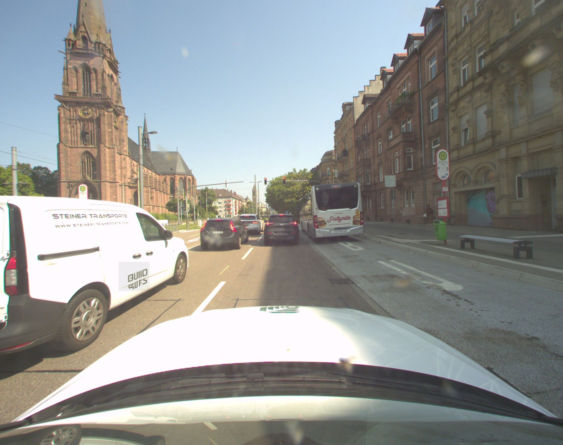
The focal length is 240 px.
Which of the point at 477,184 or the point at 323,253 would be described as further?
the point at 477,184

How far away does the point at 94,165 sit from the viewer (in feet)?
201

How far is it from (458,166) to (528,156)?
5306 millimetres

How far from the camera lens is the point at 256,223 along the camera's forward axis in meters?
18.6

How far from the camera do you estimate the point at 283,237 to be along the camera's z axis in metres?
12.1

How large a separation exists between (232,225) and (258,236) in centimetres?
676

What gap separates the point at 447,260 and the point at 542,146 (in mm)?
10693

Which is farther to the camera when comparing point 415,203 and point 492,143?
point 415,203

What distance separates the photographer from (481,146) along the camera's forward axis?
52.5ft

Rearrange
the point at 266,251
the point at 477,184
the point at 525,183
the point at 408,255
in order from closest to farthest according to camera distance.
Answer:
the point at 408,255 < the point at 266,251 < the point at 525,183 < the point at 477,184

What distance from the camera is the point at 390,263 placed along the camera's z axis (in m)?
7.03

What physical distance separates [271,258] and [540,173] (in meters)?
13.7

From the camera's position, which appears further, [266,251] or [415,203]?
[415,203]

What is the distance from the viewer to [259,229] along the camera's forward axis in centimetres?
1889

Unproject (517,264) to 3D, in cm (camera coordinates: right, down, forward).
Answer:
(522, 91, 550)

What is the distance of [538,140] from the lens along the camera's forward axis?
12.2m

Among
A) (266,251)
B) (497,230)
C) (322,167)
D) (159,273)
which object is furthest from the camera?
(322,167)

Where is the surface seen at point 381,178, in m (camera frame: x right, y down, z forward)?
(13.15, -5.70, 31.88)

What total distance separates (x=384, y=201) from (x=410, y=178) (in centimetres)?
802

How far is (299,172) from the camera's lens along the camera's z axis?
72005mm

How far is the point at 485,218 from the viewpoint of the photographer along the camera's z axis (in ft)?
55.7

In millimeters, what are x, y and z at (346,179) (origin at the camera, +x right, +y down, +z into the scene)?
(12047, -7965, 44844)

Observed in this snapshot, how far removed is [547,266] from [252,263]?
701cm
